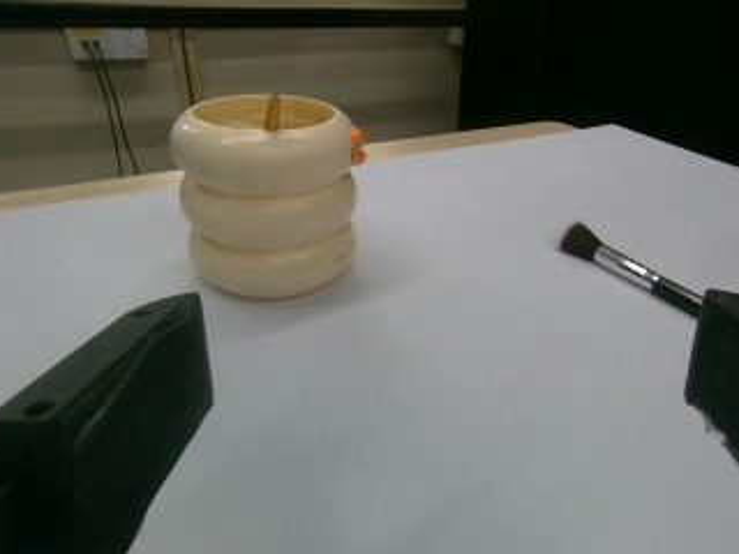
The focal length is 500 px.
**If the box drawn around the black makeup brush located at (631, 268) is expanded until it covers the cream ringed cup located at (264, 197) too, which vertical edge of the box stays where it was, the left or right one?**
right

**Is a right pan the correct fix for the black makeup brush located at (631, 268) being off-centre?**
yes

